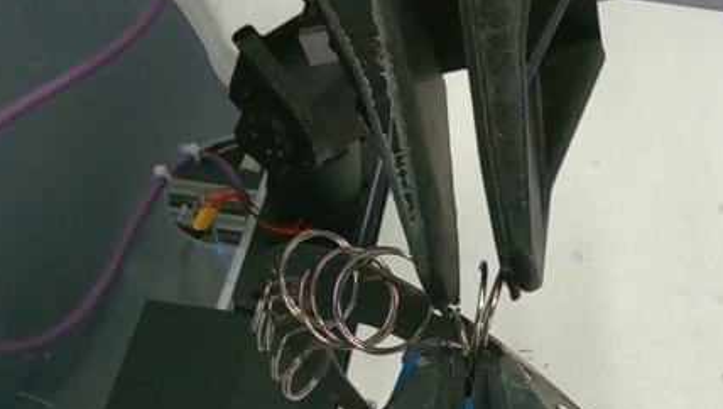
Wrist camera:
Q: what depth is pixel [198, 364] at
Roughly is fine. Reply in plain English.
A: 46 centimeters.
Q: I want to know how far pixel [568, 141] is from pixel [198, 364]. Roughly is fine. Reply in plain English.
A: Estimated: 35 centimeters.
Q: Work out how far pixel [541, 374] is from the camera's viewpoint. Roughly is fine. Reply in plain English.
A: It's 44 centimeters away.
